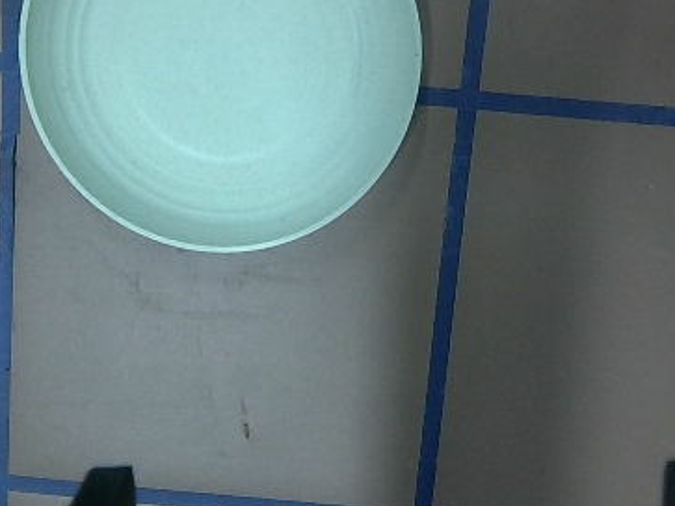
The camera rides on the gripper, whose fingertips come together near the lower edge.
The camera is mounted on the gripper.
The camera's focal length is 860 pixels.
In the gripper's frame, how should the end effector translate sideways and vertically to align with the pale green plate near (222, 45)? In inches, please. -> 2.6 left, 3.7 up
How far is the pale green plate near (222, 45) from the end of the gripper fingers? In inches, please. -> 12.7
